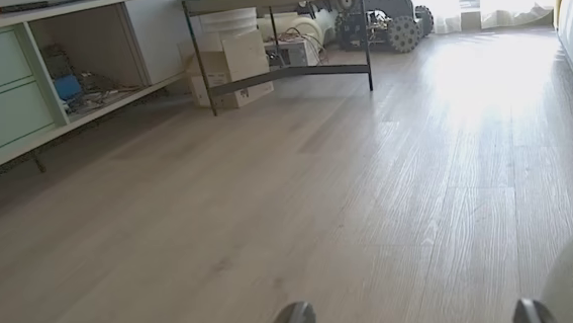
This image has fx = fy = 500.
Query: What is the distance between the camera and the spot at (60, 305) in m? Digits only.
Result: 1.19
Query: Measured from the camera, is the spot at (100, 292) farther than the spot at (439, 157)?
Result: No.
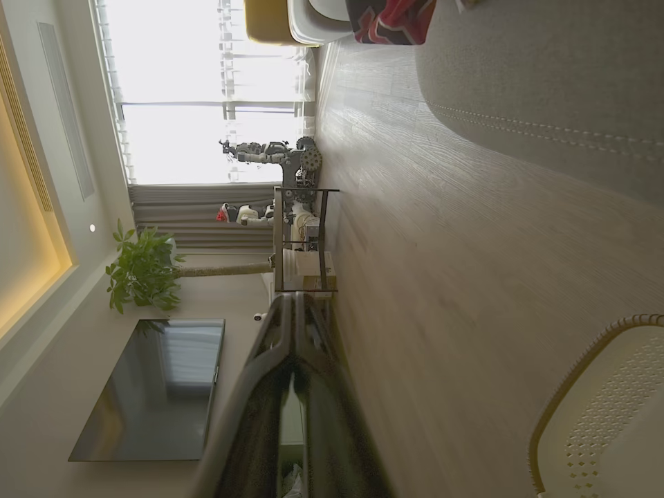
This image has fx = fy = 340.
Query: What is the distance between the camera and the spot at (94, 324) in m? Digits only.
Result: 3.19
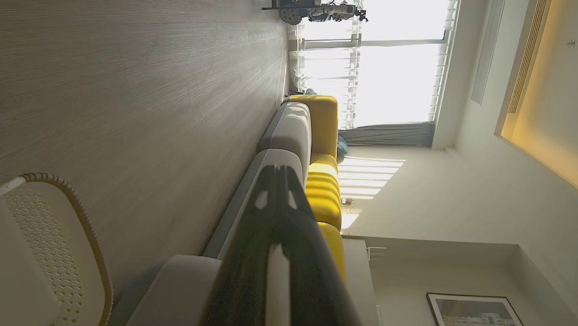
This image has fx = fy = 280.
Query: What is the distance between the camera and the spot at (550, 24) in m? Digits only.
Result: 2.63
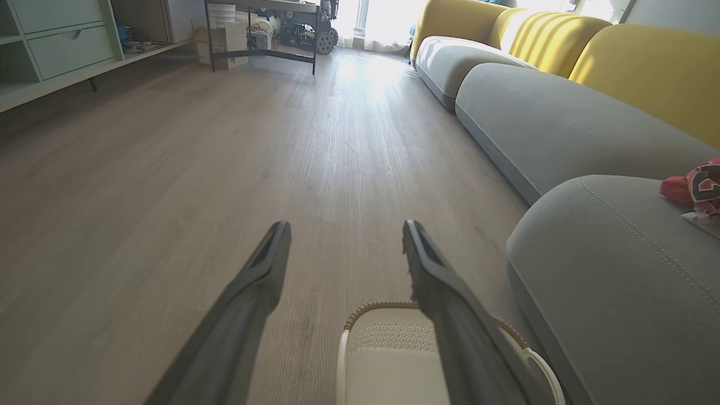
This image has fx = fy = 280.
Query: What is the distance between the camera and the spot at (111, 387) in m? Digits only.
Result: 0.44
